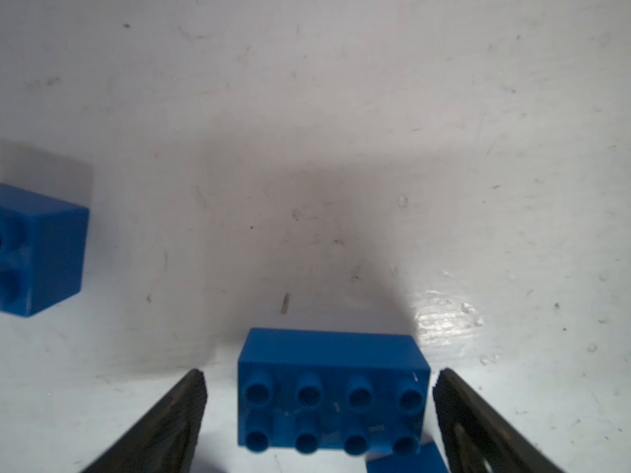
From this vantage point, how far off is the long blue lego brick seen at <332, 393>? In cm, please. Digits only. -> 8.8
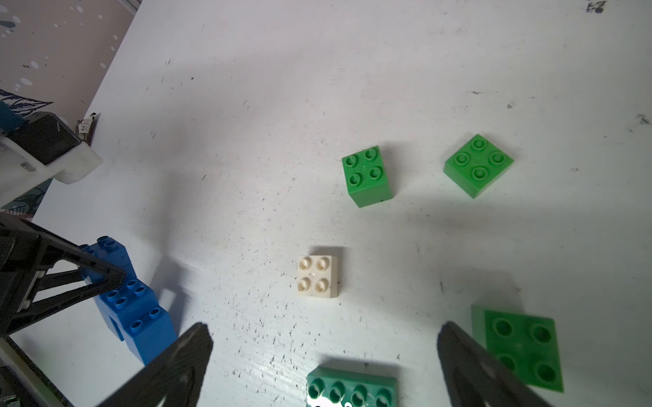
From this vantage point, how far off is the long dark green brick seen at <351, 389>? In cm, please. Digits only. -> 16.5
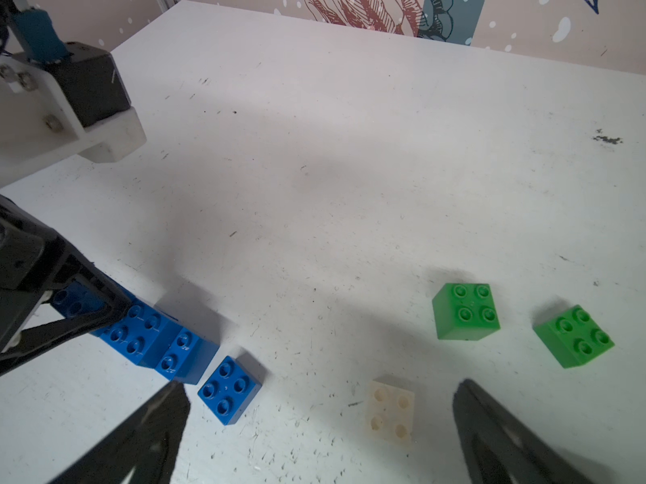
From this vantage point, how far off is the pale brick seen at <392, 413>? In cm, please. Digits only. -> 18.6
